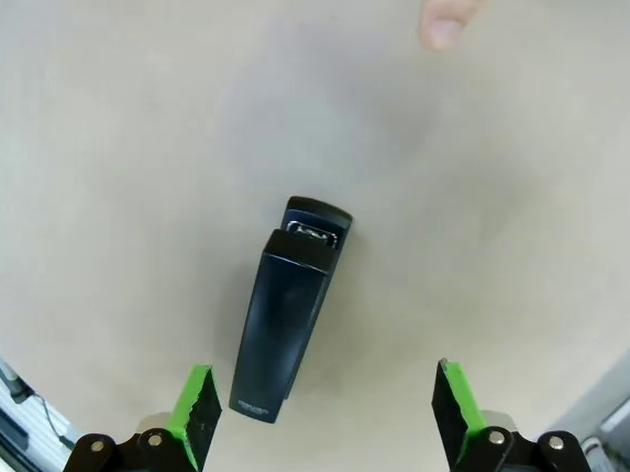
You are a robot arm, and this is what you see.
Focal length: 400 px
Q: What's the camera depth reading for the surface at (x=24, y=421), in cm? Just the number.
A: 53.8
Q: From where this photo was taken, how far away is the surface at (x=30, y=63), in cm? Just the number.
A: 19.6
Q: The surface at (x=563, y=208) or the surface at (x=45, y=405), farther from camera?
A: surface at (x=45, y=405)
Q: Estimate the camera's range to the surface at (x=52, y=45). In cm, please. Just the number.
A: 19.1
Q: Please verify whether the lens is less than 24 cm from the surface at (x=196, y=407). (Y/N)
A: Y
